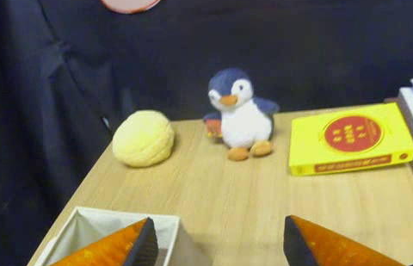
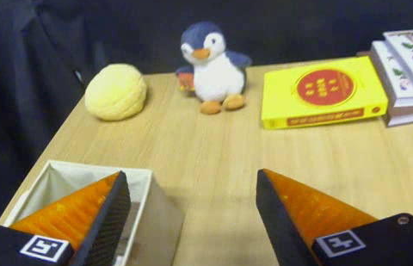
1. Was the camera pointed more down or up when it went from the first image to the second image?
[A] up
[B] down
B
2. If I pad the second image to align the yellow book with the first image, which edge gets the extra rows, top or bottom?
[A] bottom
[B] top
B
